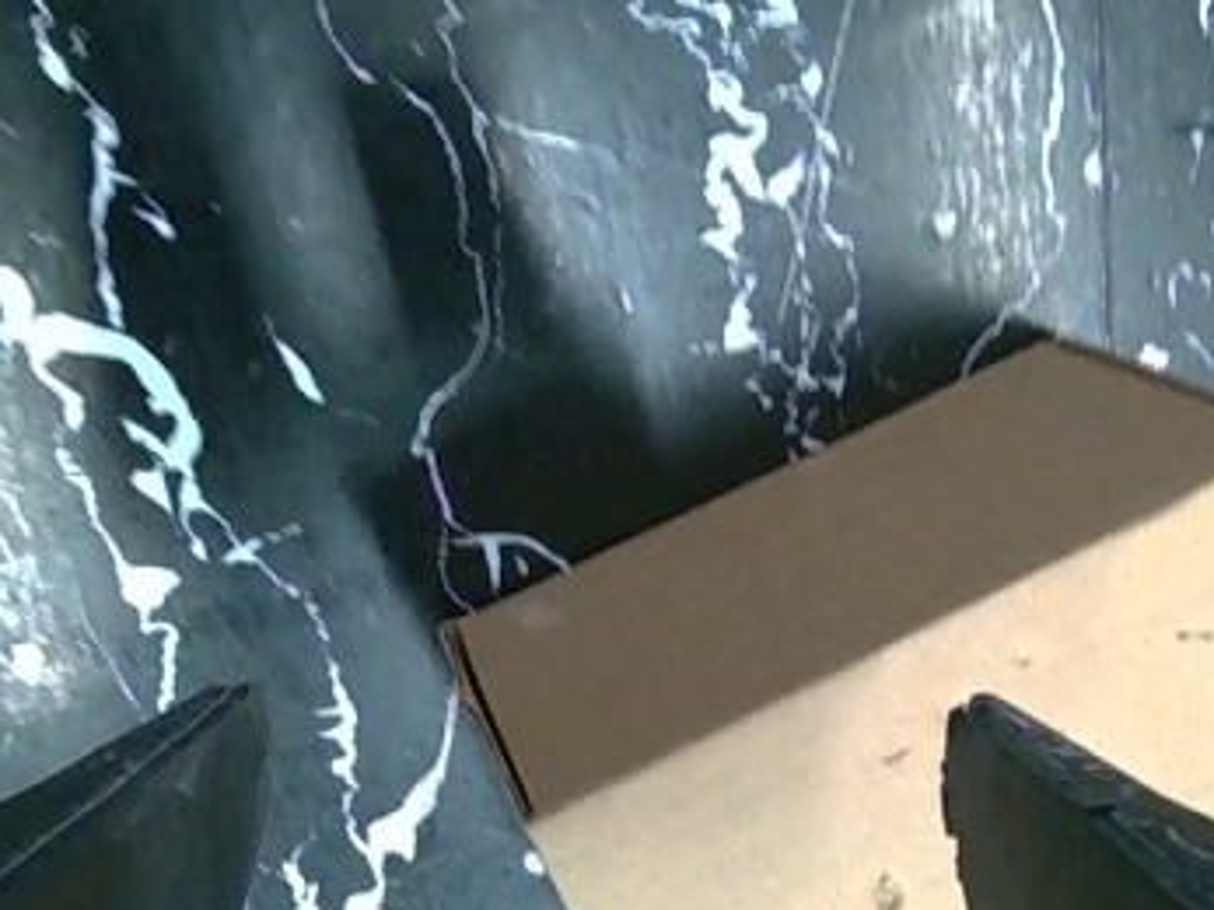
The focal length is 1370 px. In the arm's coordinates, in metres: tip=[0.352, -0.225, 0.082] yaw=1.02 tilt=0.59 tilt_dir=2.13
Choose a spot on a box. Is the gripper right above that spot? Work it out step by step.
Box: at (1075, 533)
Going straight down, the gripper lands at: (477, 524)
Error right in the image ≈ 0.065 m
Error up in the image ≈ 0.012 m
Image right, in the arm's axes = (cos(yaw), sin(yaw)) = (cos(1.02), sin(1.02)) = (0.523, 0.852)
Image up, in the arm's axes = (-sin(yaw), cos(yaw)) = (-0.852, 0.523)
Move = error right × image right + error up × image up = 0.065 × (0.523, 0.852) + 0.012 × (-0.852, 0.523) = (0.024, 0.062) m
New position = tip + move = (0.352, -0.225) + (0.024, 0.062) = (0.376, -0.163) m
Length of the move = √(0.024² + 0.062²) = 0.066 m
Lined up (within 0.02 m)? 0.066 ≥ 0.02, so no
